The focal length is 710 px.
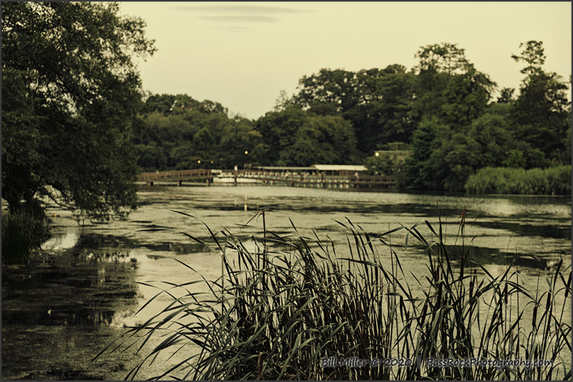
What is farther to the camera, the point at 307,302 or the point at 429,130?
the point at 429,130

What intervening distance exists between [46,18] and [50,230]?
8.06m

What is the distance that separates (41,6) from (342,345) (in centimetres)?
1393

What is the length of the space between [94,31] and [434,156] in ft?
150

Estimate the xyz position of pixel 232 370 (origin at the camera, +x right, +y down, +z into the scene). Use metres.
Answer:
(-0.35, 1.14, 4.55)

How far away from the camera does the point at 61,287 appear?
1176cm

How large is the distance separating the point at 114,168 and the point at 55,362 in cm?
1064

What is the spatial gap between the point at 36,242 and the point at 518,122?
49627mm

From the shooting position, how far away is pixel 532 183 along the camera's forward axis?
4981 cm

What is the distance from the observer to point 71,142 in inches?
658

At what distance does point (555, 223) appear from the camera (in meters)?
26.0

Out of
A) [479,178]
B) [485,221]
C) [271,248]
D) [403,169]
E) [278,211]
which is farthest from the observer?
[403,169]

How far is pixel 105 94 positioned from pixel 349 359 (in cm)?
1398

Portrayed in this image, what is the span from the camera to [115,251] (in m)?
16.9

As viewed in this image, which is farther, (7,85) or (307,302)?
(7,85)

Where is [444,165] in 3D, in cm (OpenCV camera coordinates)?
(1300, -212, 5862)

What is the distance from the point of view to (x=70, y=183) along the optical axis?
56.1 feet

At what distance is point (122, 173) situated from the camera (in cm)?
1808

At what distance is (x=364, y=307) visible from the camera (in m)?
4.82

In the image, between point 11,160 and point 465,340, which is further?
point 11,160

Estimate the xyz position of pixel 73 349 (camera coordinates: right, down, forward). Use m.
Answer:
(-2.33, 1.73, 7.79)

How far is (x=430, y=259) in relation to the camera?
4434 mm

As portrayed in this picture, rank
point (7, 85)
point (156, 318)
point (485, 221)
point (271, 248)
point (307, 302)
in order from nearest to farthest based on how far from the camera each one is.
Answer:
1. point (307, 302)
2. point (156, 318)
3. point (7, 85)
4. point (271, 248)
5. point (485, 221)
